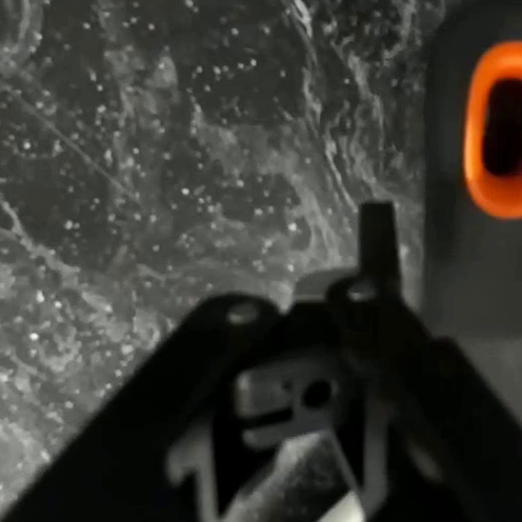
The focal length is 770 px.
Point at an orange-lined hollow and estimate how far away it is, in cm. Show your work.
Position in the image: (516, 93)
Edges: (510, 219), (519, 41)
Size in pixels = √((519 - 510)² + (219 - 41)²) = 178 px
Actual size ≈ 3.9 cm
Distance from the camera = focal length · actual size / size in pixels = 770 · 3.9 / 178 = 16.9 cm
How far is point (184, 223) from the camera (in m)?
0.199
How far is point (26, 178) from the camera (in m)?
0.197
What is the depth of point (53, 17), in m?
0.184
